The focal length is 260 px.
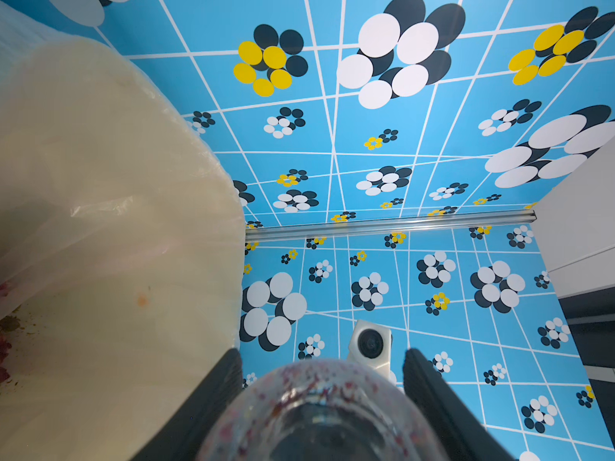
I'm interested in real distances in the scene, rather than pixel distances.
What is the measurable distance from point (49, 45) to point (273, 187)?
57.7 centimetres

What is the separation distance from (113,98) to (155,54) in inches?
11.45

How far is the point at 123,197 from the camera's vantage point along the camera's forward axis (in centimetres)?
22.6

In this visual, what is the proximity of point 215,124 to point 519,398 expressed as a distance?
0.915 m

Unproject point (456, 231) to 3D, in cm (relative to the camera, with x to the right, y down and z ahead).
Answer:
(47.8, 0.0, 80.7)

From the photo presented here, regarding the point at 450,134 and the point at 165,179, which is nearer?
the point at 165,179

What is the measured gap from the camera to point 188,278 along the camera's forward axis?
10.42 inches

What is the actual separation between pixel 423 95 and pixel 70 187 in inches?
18.44

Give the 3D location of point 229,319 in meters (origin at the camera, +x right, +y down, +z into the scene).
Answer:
(-0.072, 0.078, 0.250)

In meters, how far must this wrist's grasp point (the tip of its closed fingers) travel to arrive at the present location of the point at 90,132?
0.191

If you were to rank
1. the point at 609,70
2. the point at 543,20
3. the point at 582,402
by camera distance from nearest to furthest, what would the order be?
1. the point at 543,20
2. the point at 609,70
3. the point at 582,402

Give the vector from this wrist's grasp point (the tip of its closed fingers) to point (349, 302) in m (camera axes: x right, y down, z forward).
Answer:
(0.132, 0.162, 0.712)

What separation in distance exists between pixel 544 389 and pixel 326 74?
84.3cm

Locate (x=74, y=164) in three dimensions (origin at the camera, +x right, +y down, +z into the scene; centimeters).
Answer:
(-16.4, -4.4, 18.7)

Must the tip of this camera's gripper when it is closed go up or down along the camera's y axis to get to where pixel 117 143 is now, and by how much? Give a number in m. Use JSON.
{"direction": "up", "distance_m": 0.102}

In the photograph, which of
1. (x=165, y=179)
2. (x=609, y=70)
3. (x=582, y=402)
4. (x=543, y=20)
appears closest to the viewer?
(x=165, y=179)

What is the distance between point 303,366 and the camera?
0.258ft

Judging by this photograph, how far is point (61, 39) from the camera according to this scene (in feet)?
0.352

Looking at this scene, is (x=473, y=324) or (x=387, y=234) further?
(x=387, y=234)

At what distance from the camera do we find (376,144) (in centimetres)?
52.3

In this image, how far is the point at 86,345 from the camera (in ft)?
0.818

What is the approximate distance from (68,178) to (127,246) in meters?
0.076

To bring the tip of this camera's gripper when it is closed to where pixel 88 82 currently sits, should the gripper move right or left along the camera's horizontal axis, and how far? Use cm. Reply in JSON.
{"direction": "left", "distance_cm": 11.8}

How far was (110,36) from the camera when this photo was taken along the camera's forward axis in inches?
13.70

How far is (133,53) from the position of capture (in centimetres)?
36.8

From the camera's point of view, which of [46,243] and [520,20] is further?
[520,20]

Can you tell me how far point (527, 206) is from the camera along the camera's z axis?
2.478 ft
